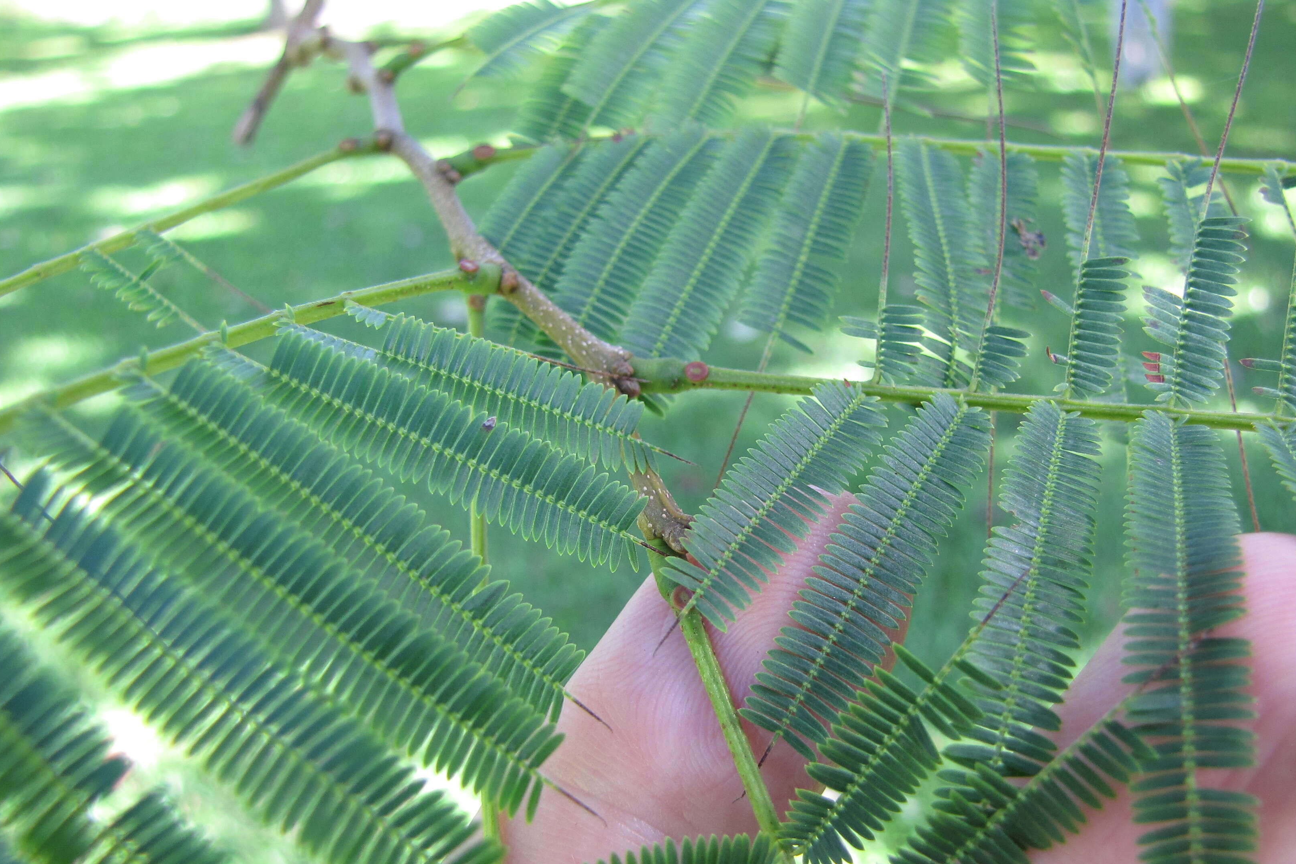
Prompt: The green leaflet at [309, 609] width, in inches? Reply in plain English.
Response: Width-wise, the green leaflet at [309, 609] comes in at 0.3 in.

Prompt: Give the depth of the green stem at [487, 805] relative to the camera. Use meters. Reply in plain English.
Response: The z-distance from the camera to the green stem at [487, 805] is 0.087 m.

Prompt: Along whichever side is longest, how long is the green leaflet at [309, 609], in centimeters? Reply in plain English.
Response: Taking its longest dimension, the green leaflet at [309, 609] measures about 4.2 cm.

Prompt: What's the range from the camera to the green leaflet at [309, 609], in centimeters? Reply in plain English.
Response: The green leaflet at [309, 609] is at a depth of 7.4 cm.

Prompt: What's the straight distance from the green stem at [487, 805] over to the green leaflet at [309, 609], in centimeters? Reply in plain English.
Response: Going straight from the green stem at [487, 805] to the green leaflet at [309, 609] covers 2.3 cm.

